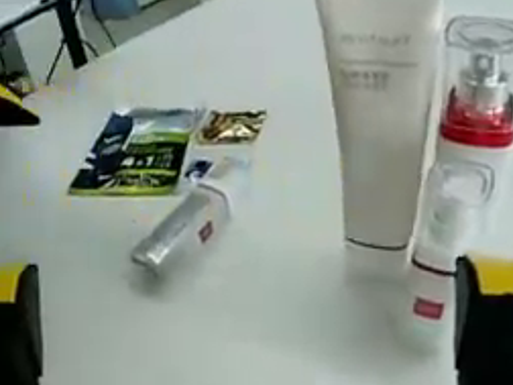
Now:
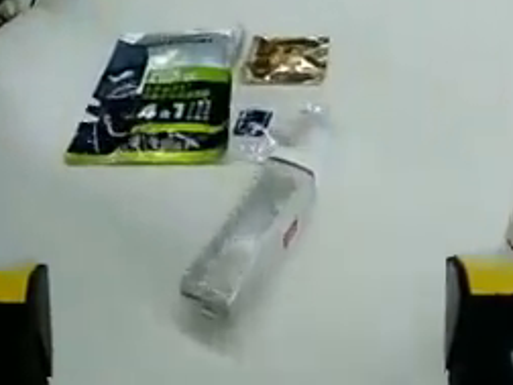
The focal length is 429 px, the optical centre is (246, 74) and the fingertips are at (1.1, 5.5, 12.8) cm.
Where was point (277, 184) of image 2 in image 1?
[197, 200]
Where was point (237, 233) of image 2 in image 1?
[169, 226]
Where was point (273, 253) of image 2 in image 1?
[192, 241]
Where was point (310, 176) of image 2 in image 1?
[222, 196]
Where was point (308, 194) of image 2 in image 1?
[220, 207]
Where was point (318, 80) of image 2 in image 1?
[251, 140]
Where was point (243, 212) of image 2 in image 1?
[174, 215]
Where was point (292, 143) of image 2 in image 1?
[216, 177]
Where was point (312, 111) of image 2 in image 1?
[233, 157]
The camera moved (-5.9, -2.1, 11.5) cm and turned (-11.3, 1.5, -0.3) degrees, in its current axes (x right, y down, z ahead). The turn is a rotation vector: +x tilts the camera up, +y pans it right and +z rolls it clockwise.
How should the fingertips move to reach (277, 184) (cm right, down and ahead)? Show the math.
Same point in image 1: (197, 200)
Lens distortion: small
With the camera's turn undone = (197, 200) rotated by (11.3, -1.5, 0.3) degrees = (187, 112)
Parallax in x = 187 - 277 = -90 px
Pixels from centre = 187 - 246 = -59 px
Depth = (focal length * move right - pixels from centre * move ahead) / parallax = (429 * (-5.9) - (-59) * 11.5) / (-90) = (-2531.1 - (-678.5)) / (-90) = -1852.6 / (-90) = 20.6 cm
Right of the camera = (x - centre x) * depth / focal length = (277 - 246) * 20.6 / 429 = 1.5 cm
Down from the camera = (y - centre y) * depth / focal length = (184 - 74) * 20.6 / 429 = 5.3 cm
Offset = (right, down, depth) - fingertips = (1.5, 5.3, 20.6) - (1.1, 5.5, 12.8) = (0.4, -0.2, 7.8) cm
Between the fingers? no
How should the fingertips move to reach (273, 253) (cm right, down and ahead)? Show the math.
Same point in image 1: (192, 241)
Lens distortion: large, but it mostly cancels out here
With the camera's turn undone = (192, 241) rotated by (11.3, -1.5, 0.3) degrees = (183, 150)
Parallax in y = 150 - 253 = -103 px
Pixels from centre = 150 - 74 = 76 px
Depth = (focal length * move down - pixels from centre * move ahead) / parallax = (429 * (-2.1) - 76 * 11.5) / (-103) = (-900.9 - 874) / (-103) = -1774.9 / (-103) = 17.2 cm
Right of the camera: about 1.2 cm
Down from the camera: about 7.7 cm
Offset = (right, down, depth) - fingertips = (1.2, 7.7, 17.2) - (1.1, 5.5, 12.8) = (0.1, 2.2, 4.4) cm
Between the fingers? no
